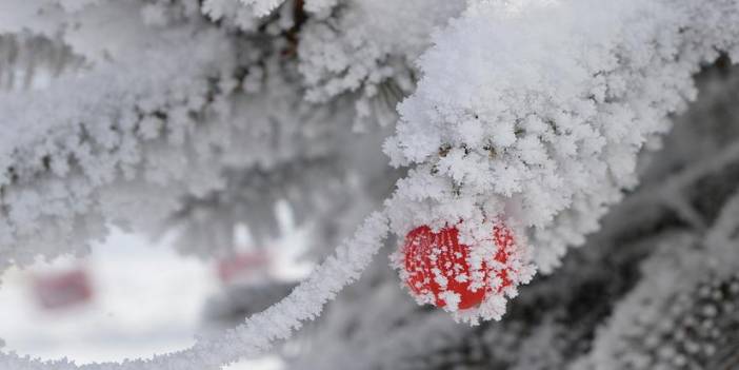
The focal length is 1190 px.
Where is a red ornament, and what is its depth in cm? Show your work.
Pixel: (454, 266)
Edges: (404, 263), (512, 271)
Apparent span = √((512 − 404)² + (271 − 263)²) = 108 px
Real span ≈ 5.8 cm
Distance from the camera = focal length × real span / apparent span = 1190 × 5.8 / 108 = 63.9 cm
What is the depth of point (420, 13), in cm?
73.7
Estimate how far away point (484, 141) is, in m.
0.628
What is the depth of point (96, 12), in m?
0.789
